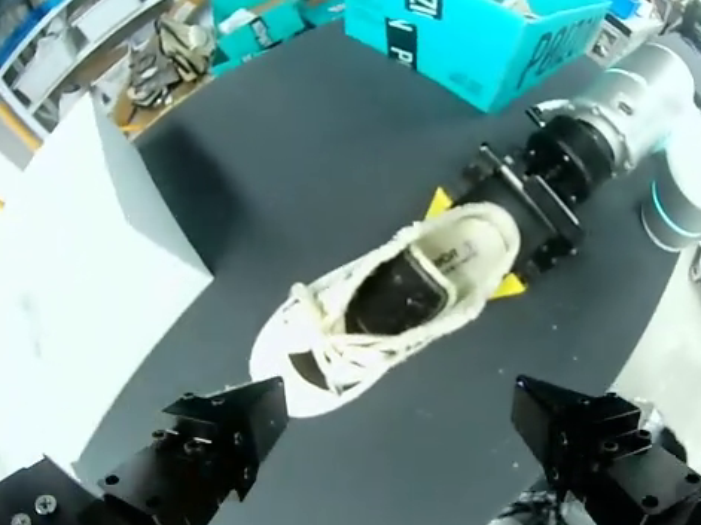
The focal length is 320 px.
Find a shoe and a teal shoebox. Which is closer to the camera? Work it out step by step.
Shoe: pixel (346, 327), depth ≈ 21.2 cm
Teal shoebox: pixel (421, 3), depth ≈ 27.4 cm
Compare the depths: 21.2 < 27.4
Closer: shoe
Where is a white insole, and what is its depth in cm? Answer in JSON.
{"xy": [468, 250], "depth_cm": 28.0}
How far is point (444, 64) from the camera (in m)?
0.34
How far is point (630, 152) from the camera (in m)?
0.22
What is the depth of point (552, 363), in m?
0.28
